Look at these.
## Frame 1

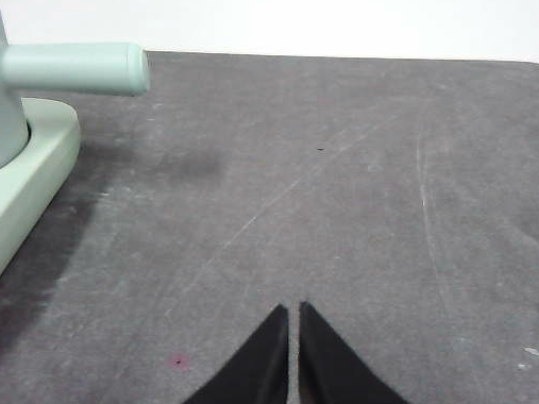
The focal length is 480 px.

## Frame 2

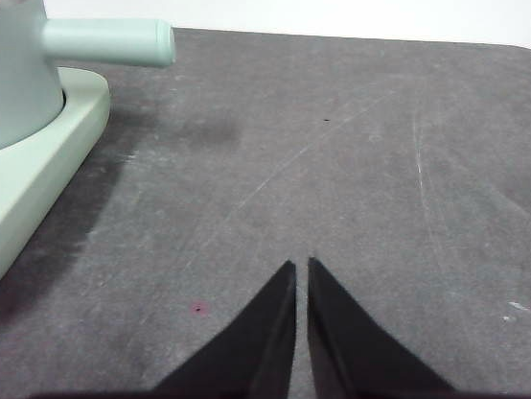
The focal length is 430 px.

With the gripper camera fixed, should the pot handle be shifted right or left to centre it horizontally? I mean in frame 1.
Right.
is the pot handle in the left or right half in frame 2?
Left.
